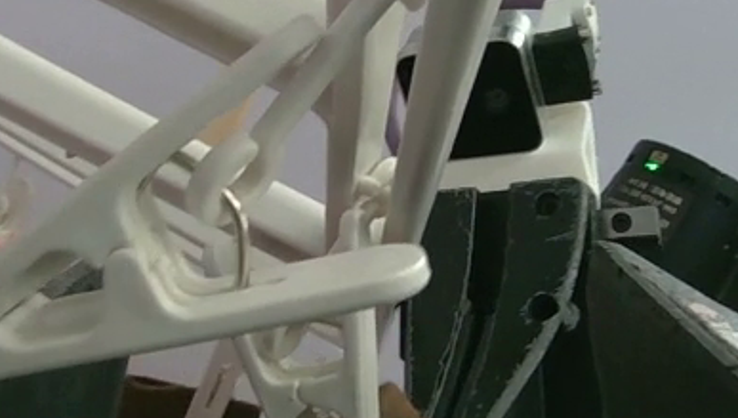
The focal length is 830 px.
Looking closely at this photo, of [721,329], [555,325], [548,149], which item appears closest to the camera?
[721,329]

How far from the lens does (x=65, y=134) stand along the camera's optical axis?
0.637ft

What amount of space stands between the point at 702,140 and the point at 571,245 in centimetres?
60.9

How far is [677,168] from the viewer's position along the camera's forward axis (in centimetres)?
30.2

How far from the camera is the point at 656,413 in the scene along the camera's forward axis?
0.372ft

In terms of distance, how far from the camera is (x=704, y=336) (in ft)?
0.325

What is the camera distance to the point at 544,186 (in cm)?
23.7

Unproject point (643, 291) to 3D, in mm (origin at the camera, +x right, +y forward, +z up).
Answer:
(39, 118, -12)

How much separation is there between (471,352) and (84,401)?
11.2 centimetres

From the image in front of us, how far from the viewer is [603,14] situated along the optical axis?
2.444 ft

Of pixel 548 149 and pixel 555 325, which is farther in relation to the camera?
pixel 548 149

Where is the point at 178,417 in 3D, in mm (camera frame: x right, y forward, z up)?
(-84, 371, -92)

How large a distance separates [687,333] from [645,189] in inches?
8.49

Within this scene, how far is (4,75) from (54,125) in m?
0.018

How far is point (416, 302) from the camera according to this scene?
22.9 cm

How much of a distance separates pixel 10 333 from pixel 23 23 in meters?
0.695

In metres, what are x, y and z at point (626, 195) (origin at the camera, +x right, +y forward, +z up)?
(0.097, 0.311, 0.005)

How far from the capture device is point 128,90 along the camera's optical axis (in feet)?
2.375

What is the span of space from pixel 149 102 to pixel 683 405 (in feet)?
2.216

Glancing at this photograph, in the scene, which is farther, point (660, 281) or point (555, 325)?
point (555, 325)

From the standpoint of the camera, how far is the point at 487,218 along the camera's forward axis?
0.240 metres

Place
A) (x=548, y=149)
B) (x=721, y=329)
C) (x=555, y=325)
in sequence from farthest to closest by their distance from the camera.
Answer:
(x=548, y=149) → (x=555, y=325) → (x=721, y=329)
